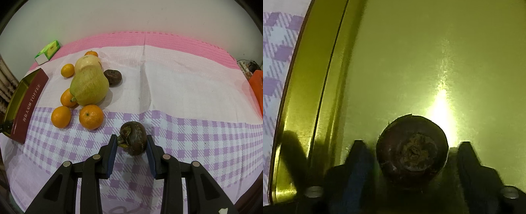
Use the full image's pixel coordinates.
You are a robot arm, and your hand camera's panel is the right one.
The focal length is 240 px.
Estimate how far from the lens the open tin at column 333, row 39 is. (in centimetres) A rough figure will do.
14 cm
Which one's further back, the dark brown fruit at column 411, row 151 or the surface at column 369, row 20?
the surface at column 369, row 20
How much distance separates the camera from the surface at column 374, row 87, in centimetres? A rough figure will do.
15 cm
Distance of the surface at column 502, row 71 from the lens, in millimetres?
146 mm
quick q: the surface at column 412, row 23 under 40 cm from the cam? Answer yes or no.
yes
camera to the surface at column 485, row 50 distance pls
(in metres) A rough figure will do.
0.15 m
